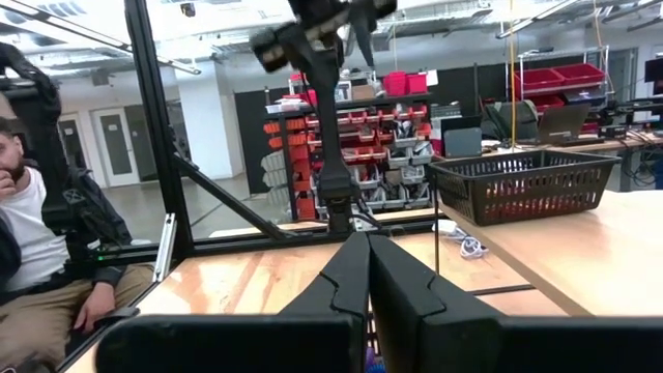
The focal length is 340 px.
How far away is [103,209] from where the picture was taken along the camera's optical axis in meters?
0.778

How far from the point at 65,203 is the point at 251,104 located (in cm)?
313.0

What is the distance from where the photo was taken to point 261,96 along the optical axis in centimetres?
363.4

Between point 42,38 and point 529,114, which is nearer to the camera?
point 529,114

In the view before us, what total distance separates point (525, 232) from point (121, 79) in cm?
465.8

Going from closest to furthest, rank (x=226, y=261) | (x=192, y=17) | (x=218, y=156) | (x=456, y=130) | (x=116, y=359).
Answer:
1. (x=116, y=359)
2. (x=226, y=261)
3. (x=456, y=130)
4. (x=192, y=17)
5. (x=218, y=156)

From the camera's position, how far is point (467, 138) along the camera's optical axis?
213.5 cm

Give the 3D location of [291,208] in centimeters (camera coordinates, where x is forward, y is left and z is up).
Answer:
(275.6, 33.8, -16.5)

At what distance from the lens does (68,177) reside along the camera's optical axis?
0.699 m

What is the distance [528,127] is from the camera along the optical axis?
8.313 feet

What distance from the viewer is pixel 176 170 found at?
2.367ft

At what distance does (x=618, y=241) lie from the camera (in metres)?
0.264

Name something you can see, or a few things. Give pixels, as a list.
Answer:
- seated person [30,238]

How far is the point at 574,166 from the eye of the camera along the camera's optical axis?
310 millimetres

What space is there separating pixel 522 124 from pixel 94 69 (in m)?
4.514

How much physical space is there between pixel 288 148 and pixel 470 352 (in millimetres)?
2614

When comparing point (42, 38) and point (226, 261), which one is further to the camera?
point (42, 38)

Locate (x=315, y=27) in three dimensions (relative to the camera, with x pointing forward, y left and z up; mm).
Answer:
(420, 22, 202)
